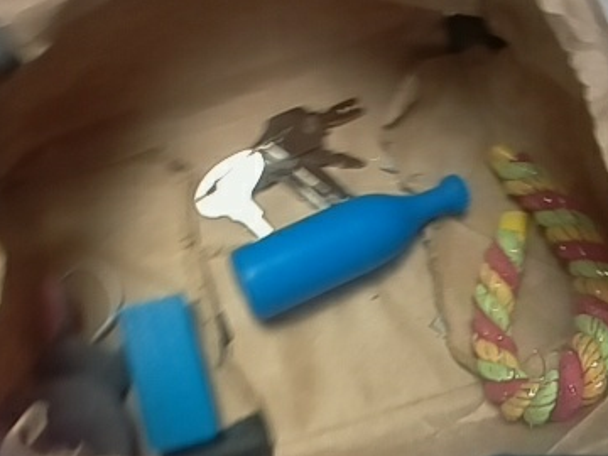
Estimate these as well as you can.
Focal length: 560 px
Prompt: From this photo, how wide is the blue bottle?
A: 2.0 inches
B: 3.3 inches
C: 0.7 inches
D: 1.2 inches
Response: D

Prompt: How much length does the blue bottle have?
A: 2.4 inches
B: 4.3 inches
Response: B

